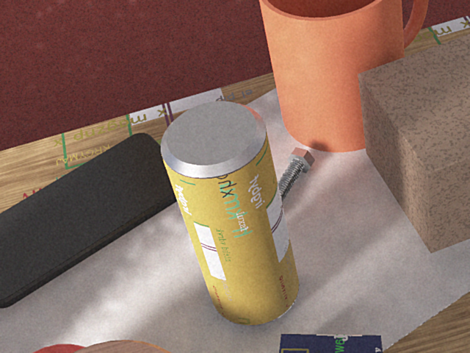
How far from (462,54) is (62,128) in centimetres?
135.1

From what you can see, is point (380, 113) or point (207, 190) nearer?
point (207, 190)

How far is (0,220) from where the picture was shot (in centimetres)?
58.9

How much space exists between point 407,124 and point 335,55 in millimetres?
67

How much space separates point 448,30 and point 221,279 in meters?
0.299

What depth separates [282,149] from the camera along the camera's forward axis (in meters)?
0.598

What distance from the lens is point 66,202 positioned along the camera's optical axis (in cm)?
58.9

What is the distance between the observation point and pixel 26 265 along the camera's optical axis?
557 millimetres

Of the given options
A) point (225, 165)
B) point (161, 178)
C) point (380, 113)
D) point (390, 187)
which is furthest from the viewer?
point (161, 178)

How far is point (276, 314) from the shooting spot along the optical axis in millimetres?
496

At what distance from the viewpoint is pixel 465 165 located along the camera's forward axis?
0.470m

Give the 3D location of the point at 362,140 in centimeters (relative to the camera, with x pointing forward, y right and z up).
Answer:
(57.9, 8.5, 2.4)

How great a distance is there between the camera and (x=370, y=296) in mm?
503

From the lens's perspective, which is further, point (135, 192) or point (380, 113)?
point (135, 192)

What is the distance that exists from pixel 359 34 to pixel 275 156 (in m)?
0.115

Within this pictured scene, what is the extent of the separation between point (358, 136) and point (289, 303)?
0.444ft

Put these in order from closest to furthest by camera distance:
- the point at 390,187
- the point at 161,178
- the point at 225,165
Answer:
the point at 225,165 < the point at 390,187 < the point at 161,178

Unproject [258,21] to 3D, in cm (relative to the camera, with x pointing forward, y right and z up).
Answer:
(191.0, 5.1, 34.1)

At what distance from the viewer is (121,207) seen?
0.576m

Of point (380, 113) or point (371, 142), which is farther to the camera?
point (371, 142)

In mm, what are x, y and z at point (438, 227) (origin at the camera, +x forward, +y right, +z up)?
(500, 117, -29)

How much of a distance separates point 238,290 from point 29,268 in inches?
6.16

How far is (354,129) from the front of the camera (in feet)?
1.872
